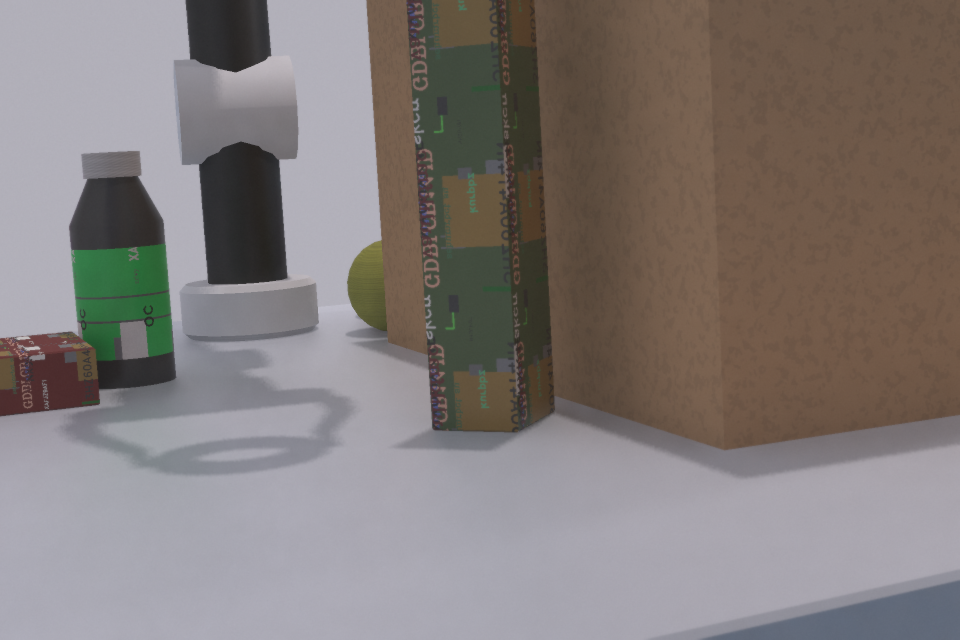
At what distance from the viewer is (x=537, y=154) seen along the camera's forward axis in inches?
23.48

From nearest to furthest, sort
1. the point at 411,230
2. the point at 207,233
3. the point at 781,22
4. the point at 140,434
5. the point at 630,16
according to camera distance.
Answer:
the point at 781,22 < the point at 630,16 < the point at 140,434 < the point at 411,230 < the point at 207,233

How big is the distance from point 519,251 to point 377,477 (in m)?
0.12

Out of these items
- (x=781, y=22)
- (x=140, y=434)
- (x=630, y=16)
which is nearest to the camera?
(x=781, y=22)

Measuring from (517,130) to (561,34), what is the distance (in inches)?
2.44

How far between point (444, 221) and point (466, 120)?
1.61 inches

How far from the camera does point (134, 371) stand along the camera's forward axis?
0.75 m

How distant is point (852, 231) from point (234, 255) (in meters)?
0.49

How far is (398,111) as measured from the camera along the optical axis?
81.4cm

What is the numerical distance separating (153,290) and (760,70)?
36.8cm

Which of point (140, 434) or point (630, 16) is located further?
point (140, 434)

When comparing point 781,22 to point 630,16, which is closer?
point 781,22

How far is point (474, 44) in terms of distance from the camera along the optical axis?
56.0cm

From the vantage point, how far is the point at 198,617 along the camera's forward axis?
1.192ft

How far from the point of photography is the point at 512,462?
0.52 m

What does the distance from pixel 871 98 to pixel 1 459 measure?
0.37 metres

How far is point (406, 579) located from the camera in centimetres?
38.6

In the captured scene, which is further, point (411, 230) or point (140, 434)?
point (411, 230)

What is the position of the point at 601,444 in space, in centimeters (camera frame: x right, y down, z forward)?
(4.6, 4.7, 54.4)

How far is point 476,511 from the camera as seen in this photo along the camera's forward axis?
45.4 cm

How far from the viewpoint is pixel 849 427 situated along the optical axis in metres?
0.54

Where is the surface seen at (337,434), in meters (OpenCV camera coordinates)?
(-0.058, 0.047, 0.592)

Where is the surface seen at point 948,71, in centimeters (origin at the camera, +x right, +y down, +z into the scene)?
(17.7, -9.4, 54.5)
